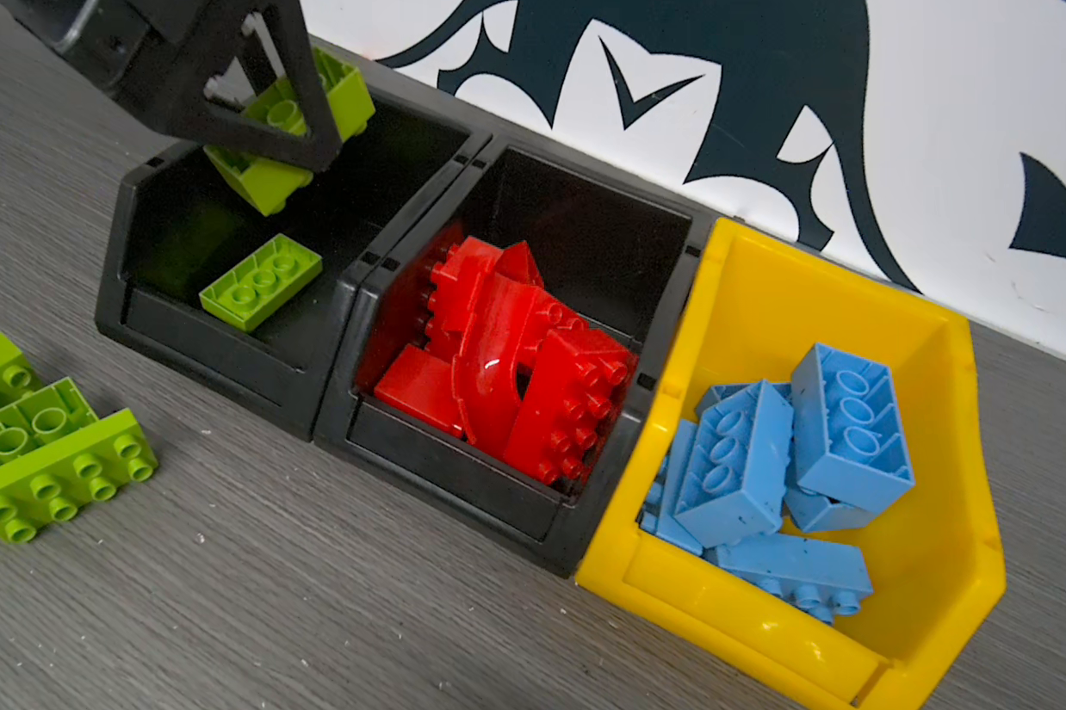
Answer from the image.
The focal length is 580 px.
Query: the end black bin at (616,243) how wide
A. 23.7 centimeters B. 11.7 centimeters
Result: B. 11.7 centimeters
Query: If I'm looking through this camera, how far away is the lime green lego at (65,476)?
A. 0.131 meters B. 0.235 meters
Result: B. 0.235 meters
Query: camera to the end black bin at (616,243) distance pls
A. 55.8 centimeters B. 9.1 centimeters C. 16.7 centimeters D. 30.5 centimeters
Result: D. 30.5 centimeters
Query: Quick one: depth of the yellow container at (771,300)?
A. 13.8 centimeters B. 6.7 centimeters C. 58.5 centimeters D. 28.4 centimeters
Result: D. 28.4 centimeters
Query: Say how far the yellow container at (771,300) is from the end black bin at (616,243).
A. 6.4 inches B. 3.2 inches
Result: B. 3.2 inches
